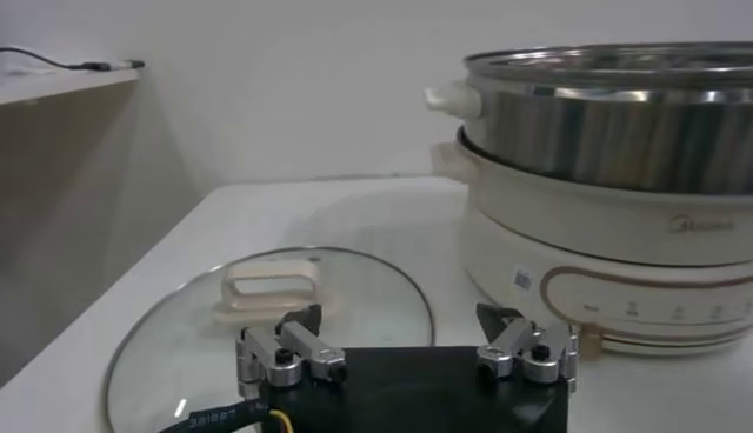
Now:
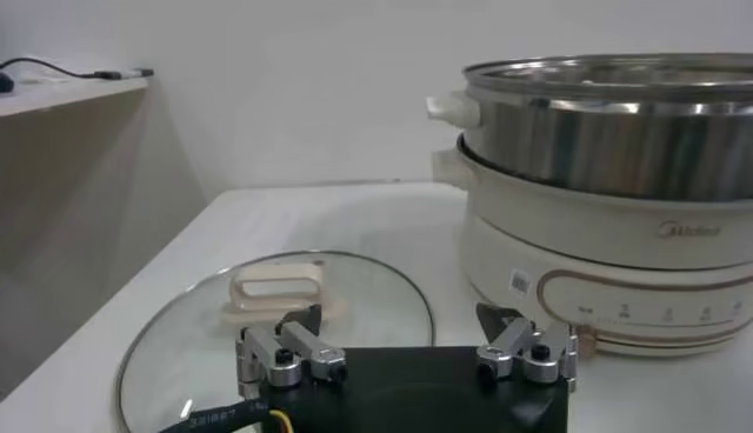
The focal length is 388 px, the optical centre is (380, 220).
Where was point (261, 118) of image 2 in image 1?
[256, 111]
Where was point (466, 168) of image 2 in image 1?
[467, 161]
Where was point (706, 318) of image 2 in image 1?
[717, 316]
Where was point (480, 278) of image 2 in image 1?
[481, 275]
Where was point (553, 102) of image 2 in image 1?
[558, 91]
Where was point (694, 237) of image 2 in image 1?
[707, 232]
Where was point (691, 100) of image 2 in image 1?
[703, 87]
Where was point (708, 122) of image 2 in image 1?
[722, 111]
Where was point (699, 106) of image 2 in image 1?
[712, 93]
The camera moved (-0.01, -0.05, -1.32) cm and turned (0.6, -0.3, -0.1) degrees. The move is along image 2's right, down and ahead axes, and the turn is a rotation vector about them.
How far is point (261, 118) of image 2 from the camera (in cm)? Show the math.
Match in image 1: (256, 111)
Lens distortion: small
Without the rotation = (256, 111) rotated by (-0.6, 0.3, 0.1) degrees = (259, 115)
Shift in y = 115 - 118 = -3 px, too small to triangulate
Estimated depth ≈ 67.6 cm
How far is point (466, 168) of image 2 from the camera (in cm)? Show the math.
Match in image 1: (467, 161)
Lens distortion: small
Without the rotation = (467, 161) rotated by (-0.6, 0.3, 0.1) degrees = (469, 165)
Shift in x = 469 - 466 = 3 px, too small to triangulate
Estimated depth ≈ 36.3 cm
